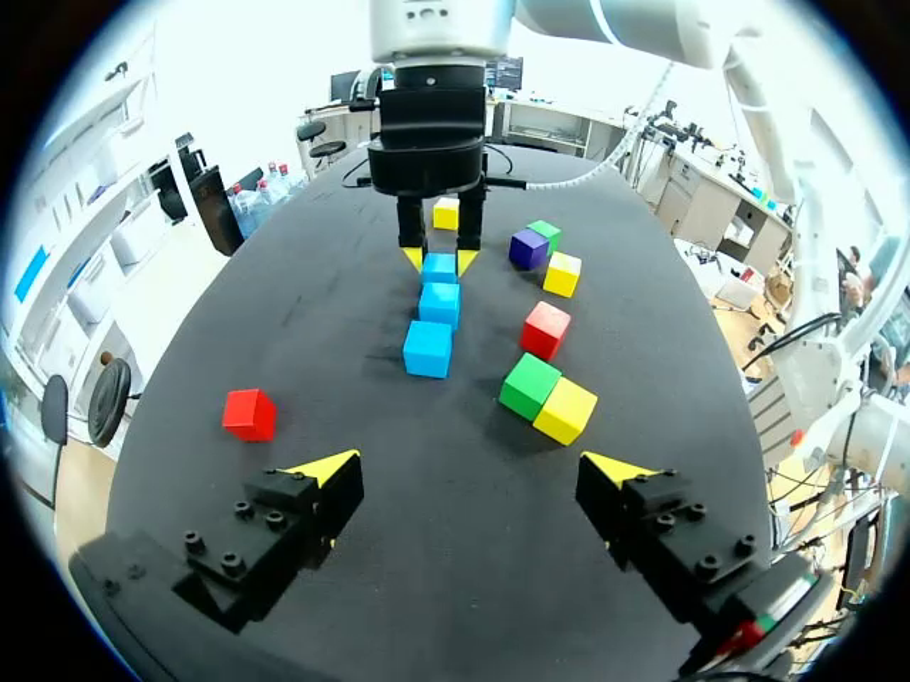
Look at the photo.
> Which direction, left or right from the camera's perspective, does the blue cube near [428, 344] travel if someone pushes it directly toward the yellow cube near [566, 411]?
Right
> In a mirrored copy of the camera image, which side of the yellow cube near [566, 411] would the blue cube near [428, 344] appear on: left or right?
Right
